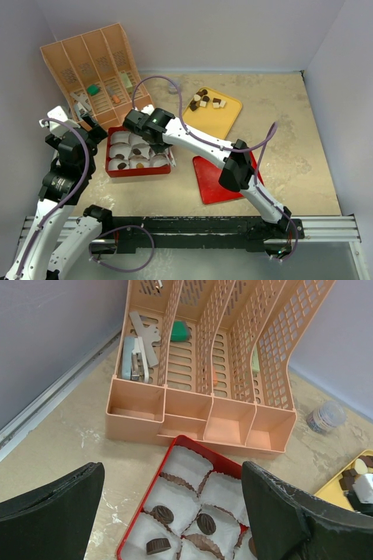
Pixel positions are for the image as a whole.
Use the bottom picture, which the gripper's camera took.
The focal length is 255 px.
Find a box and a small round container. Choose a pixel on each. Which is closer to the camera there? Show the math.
Box: at (150, 487), depth ≈ 36.9 cm
Small round container: at (326, 416), depth ≈ 54.1 cm
Compare the depths: 36.9 < 54.1
Closer to the camera: box
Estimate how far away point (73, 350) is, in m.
0.486
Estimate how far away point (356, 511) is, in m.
0.214
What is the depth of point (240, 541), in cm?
40.3
